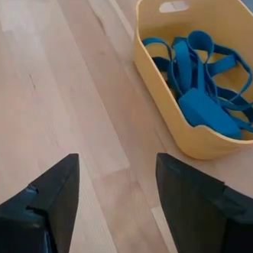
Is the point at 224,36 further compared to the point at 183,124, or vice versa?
the point at 224,36

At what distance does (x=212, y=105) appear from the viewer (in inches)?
8.78

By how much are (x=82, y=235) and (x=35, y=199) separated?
187 mm

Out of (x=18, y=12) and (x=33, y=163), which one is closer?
(x=33, y=163)

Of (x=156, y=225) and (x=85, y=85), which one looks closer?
(x=156, y=225)

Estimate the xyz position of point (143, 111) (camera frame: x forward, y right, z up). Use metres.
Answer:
(0.313, 0.020, 0.019)

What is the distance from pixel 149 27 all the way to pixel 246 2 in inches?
87.95

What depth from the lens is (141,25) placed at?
31.7 centimetres

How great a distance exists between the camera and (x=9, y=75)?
0.963 feet

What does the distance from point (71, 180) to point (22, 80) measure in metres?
0.252

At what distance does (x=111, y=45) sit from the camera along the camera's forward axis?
0.356 meters

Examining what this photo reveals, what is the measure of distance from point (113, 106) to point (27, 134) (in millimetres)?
108

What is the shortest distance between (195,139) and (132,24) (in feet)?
0.743

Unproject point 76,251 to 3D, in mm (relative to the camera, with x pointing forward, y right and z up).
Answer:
(223, -45, -113)

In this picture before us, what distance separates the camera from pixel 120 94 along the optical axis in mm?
318

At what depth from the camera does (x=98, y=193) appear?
0.252 m

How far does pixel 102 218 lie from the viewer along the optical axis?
0.241 m

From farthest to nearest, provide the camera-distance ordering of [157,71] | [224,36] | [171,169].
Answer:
[224,36] → [157,71] → [171,169]

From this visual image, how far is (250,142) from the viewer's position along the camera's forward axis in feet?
0.733

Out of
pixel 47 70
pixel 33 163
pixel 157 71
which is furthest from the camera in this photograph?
pixel 47 70

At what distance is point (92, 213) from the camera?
24.1 centimetres

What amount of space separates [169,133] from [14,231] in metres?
0.275

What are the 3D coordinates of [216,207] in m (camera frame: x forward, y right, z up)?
(0.067, 0.023, -0.021)
